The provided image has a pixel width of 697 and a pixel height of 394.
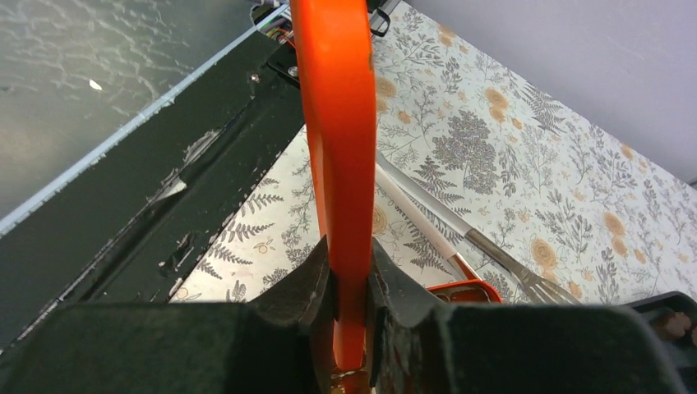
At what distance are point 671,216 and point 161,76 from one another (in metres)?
0.81

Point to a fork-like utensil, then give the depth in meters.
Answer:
(510, 266), 0.404 meters

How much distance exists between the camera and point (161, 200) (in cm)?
30.3

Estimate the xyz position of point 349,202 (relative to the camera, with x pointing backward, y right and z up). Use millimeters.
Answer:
(-80, -1, 0)

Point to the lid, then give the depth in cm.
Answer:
(339, 148), 6.9 cm

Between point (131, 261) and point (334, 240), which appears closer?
point (334, 240)

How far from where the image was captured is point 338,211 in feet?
0.27

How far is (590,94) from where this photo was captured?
0.69m

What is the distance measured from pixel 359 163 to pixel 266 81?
0.38 metres

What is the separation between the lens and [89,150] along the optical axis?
0.30m

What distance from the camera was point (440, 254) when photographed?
0.37 metres

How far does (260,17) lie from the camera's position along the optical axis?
474 millimetres

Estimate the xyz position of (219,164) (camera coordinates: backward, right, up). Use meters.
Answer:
(-0.343, -0.128, 0.035)

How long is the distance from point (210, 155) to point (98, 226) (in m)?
0.11

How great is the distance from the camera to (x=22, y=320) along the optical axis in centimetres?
23.0

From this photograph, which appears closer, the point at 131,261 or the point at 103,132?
the point at 131,261

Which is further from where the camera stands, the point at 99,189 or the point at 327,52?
the point at 99,189

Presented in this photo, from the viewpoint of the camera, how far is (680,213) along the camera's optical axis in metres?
0.63

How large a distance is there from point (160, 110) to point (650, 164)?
0.84 metres
